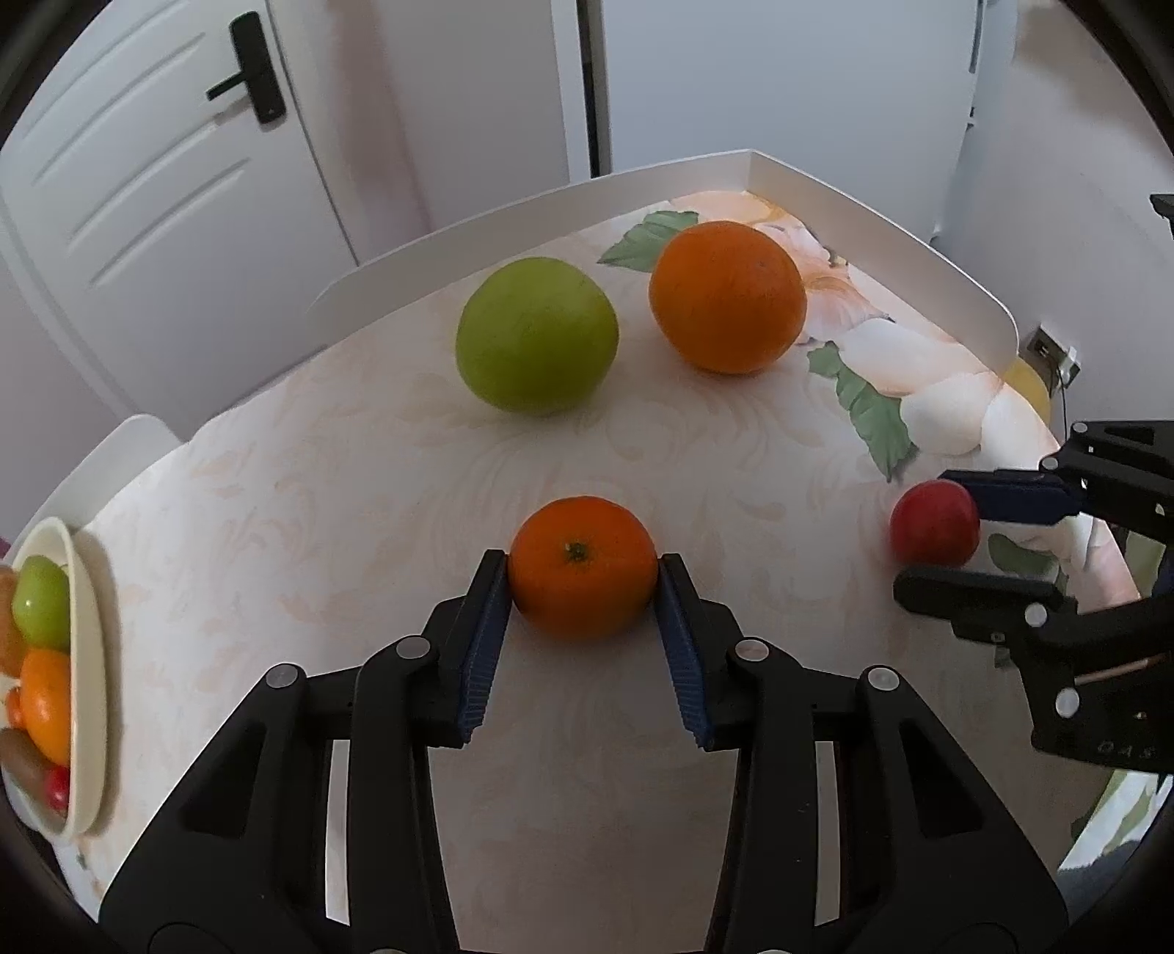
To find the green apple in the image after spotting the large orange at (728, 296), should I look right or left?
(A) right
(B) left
(B)
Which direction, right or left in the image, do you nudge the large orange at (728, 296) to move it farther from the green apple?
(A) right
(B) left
(A)
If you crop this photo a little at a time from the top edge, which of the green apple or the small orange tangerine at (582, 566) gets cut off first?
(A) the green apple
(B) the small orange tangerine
(A)
